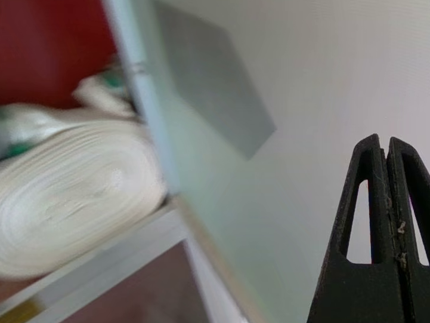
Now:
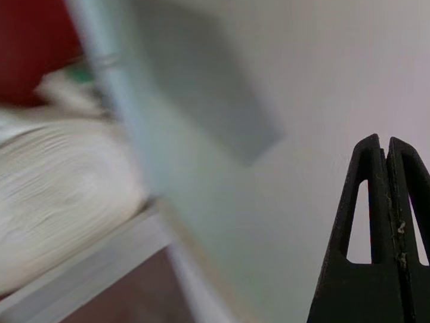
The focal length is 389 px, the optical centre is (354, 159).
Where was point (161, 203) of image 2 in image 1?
[179, 199]
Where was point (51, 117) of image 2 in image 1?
[85, 118]
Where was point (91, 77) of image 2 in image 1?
[122, 83]
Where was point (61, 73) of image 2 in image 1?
[96, 78]
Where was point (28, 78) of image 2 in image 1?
[66, 83]
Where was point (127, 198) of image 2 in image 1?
[151, 193]
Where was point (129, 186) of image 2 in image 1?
[152, 182]
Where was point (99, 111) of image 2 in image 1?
[127, 113]
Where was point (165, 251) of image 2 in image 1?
[183, 244]
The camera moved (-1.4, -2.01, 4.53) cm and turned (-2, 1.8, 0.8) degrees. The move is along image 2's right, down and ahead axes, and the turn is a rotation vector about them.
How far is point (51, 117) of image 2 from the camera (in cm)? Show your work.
Match in image 1: (85, 118)
Lens distortion: too large to triangulate
Estimated depth ≈ 52.0 cm
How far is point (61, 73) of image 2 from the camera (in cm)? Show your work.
Match in image 1: (96, 78)
Lens distortion: too large to triangulate
Estimated depth ≈ 55.3 cm
